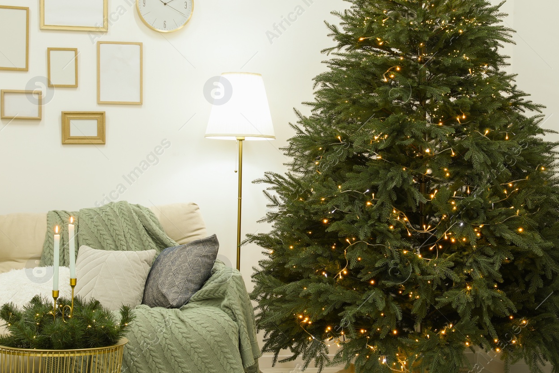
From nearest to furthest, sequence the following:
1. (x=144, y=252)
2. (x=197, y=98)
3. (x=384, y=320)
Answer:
(x=384, y=320)
(x=144, y=252)
(x=197, y=98)

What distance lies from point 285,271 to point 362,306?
483mm

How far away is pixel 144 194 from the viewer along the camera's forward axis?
329cm

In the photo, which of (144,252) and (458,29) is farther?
(144,252)

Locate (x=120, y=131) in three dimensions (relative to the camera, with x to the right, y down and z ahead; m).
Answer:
(-0.89, -0.31, 3.27)

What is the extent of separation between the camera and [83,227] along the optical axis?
2859 millimetres

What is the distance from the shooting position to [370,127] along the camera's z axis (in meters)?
2.32

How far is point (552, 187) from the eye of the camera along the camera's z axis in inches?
95.8

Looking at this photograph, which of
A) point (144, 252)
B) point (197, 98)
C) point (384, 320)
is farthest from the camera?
point (197, 98)

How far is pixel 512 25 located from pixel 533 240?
1.76 metres

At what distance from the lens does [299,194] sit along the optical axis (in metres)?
2.52

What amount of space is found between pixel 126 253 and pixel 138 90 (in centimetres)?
102

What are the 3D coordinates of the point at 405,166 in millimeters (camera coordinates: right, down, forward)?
(529, -84, 2377)

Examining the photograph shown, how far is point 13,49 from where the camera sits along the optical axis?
125 inches

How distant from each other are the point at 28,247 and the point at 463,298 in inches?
80.0

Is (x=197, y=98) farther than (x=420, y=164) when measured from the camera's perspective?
Yes

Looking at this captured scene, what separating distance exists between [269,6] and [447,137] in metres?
1.54

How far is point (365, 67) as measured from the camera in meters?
2.41

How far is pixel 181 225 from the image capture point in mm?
3009

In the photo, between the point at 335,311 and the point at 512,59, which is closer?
the point at 335,311

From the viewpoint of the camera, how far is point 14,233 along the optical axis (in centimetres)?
285

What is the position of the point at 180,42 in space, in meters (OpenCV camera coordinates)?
(-0.56, -0.82, 3.29)

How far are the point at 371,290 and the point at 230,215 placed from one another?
126 centimetres
